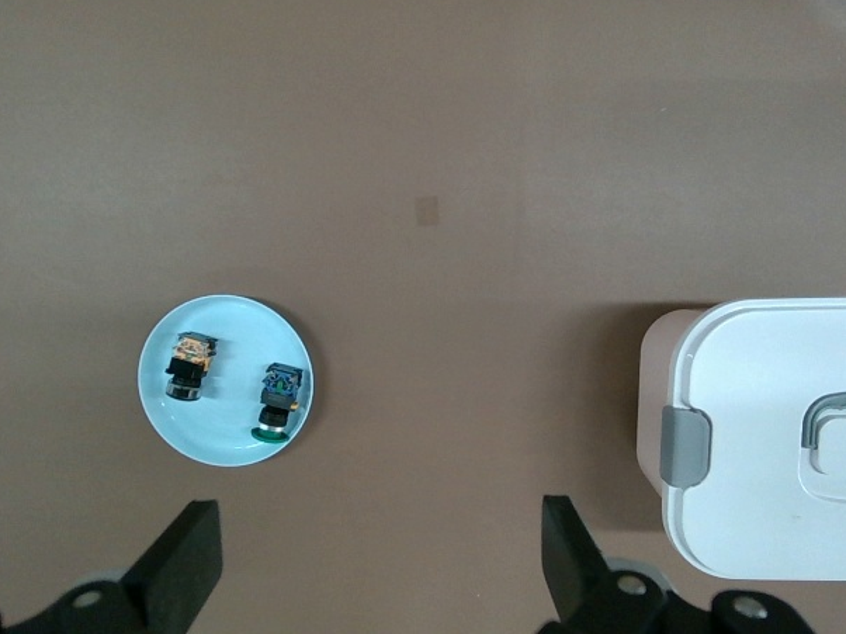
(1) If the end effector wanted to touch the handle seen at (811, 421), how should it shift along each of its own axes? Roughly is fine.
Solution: right 33 centimetres, down 6 centimetres and forward 27 centimetres
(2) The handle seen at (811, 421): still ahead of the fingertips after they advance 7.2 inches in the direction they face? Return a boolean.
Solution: true
